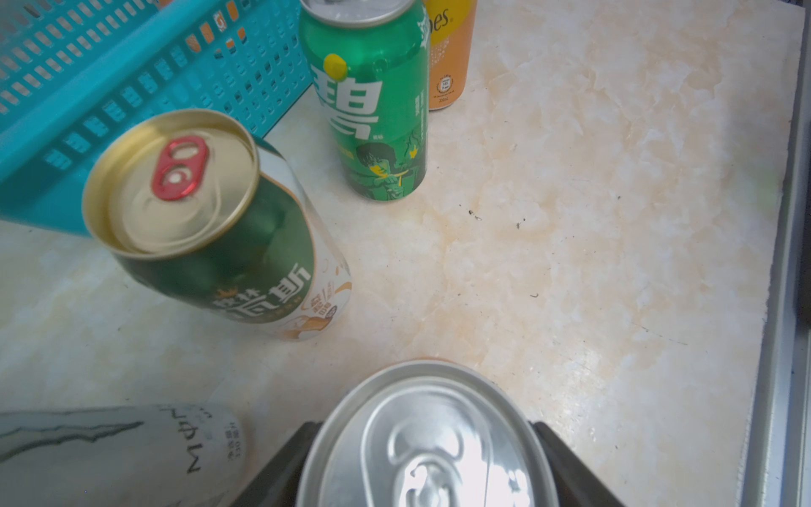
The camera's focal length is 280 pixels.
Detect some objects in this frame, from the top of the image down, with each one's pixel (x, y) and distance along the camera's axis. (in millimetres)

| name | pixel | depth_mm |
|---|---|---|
| orange can | [452, 22] | 185 |
| green soda can | [368, 61] | 121 |
| dark green can | [200, 211] | 83 |

